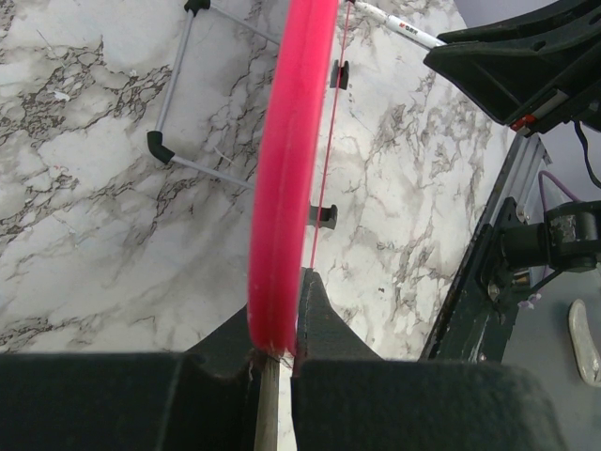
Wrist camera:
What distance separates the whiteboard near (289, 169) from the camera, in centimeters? Roughly 6.1 cm.
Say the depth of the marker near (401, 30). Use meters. 0.308 m or so.
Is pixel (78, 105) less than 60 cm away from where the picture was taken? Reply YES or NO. YES
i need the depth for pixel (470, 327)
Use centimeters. Its depth is about 51.5 cm.
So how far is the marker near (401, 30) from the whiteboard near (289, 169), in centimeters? About 29.5 cm.
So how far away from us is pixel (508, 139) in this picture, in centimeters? Around 71.3 cm.
